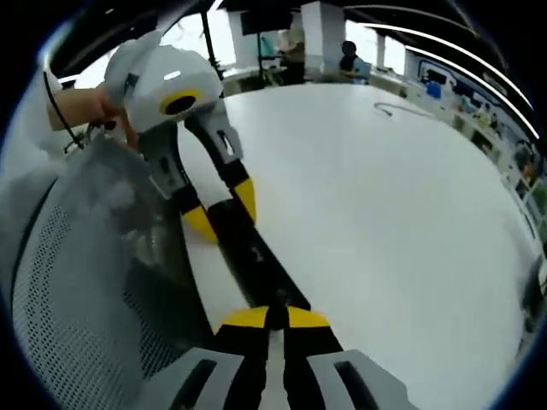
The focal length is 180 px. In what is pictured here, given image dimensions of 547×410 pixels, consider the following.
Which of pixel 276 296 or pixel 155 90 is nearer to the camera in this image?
pixel 155 90

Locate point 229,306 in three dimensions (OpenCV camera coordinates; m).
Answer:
(-0.040, 0.076, 0.143)

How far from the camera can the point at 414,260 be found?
15.1 cm

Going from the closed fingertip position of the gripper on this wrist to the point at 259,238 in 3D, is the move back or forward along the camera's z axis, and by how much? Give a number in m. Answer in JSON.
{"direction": "forward", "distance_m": 0.040}

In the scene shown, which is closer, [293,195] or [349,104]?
[293,195]

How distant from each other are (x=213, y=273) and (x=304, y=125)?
0.34 meters

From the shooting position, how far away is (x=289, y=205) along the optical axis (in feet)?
0.69

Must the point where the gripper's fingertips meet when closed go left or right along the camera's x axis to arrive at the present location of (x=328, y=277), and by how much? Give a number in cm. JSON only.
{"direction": "right", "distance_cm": 3.8}

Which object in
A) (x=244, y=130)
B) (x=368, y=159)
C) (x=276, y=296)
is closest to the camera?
(x=276, y=296)

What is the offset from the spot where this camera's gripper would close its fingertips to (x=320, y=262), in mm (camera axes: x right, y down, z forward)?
(33, -15, 36)

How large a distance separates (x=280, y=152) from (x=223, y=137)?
0.14m

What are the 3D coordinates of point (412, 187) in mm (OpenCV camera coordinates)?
(214, -50, 218)

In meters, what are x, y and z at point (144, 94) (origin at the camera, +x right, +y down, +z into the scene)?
(-0.076, -0.073, 0.065)

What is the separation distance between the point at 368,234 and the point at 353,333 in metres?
0.10

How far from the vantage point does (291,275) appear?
0.16 m

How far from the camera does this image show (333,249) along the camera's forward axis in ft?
0.56

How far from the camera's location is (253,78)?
158.6cm

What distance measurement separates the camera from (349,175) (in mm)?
238

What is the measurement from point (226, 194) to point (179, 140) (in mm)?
274

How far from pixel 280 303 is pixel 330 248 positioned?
0.08 meters

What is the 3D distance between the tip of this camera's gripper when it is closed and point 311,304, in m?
0.03

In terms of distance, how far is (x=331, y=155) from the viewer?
10.62 inches

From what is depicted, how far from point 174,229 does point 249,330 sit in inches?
7.12

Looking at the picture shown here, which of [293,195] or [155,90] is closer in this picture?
[155,90]

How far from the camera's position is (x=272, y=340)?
0.407ft

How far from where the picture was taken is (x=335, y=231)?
0.18m

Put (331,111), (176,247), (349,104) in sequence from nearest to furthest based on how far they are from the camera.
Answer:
(176,247) < (331,111) < (349,104)
